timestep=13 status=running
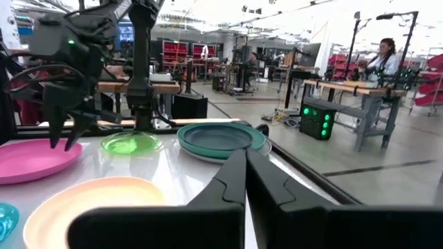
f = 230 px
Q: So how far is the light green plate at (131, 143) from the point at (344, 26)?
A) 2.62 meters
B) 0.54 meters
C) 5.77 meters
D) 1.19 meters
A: C) 5.77 meters
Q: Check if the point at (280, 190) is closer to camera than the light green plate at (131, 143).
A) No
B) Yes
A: B) Yes
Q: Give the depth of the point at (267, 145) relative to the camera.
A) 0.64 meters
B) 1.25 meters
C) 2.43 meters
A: A) 0.64 meters
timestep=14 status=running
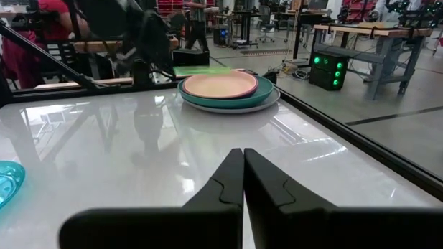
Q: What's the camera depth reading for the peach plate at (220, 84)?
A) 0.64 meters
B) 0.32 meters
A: A) 0.64 meters
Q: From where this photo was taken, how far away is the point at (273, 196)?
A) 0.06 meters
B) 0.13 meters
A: A) 0.06 meters
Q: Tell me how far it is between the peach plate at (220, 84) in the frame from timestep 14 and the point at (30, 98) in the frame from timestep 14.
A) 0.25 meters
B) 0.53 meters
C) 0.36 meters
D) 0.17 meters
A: B) 0.53 meters
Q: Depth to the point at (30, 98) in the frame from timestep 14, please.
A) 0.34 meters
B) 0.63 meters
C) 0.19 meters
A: B) 0.63 meters
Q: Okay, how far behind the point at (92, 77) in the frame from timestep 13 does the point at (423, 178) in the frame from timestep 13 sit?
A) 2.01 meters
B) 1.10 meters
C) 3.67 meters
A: A) 2.01 meters
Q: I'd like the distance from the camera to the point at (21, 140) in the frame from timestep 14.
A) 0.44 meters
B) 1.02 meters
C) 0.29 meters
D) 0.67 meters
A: A) 0.44 meters
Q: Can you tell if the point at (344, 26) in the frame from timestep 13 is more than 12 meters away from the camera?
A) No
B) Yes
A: A) No
